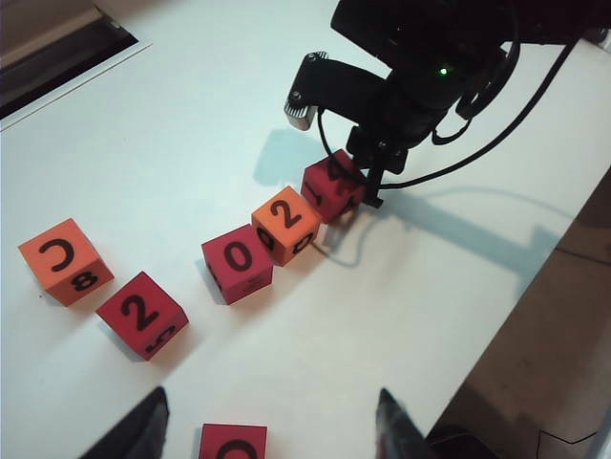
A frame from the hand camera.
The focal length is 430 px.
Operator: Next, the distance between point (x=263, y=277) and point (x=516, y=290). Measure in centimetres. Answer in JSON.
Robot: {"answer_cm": 28.2}
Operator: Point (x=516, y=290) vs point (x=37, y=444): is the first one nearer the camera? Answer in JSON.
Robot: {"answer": false}
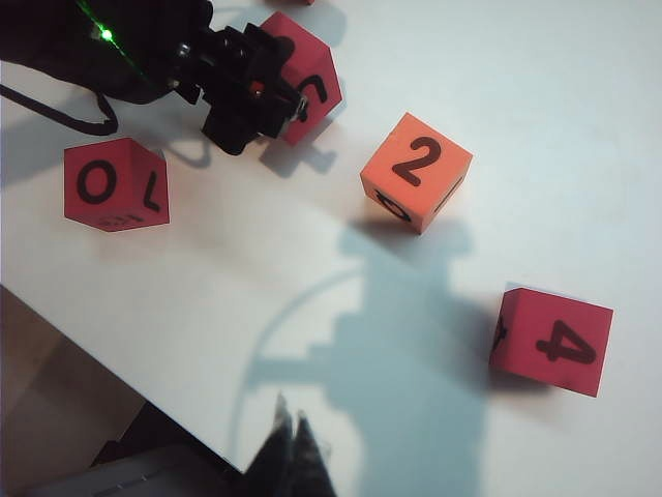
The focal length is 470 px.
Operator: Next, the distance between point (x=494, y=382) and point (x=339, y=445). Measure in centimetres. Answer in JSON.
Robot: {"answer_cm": 11.3}
